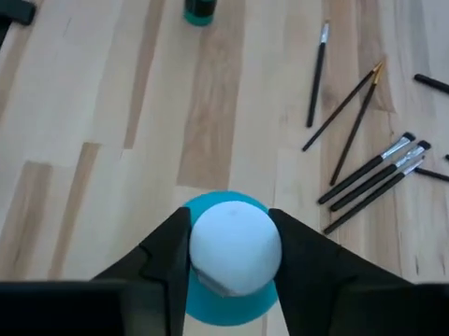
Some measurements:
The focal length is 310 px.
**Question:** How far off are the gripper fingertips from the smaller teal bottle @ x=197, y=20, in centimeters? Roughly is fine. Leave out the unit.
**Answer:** 27

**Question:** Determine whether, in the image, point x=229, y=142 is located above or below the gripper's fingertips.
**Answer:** above

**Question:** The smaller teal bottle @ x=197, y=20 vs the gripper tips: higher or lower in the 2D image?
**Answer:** higher

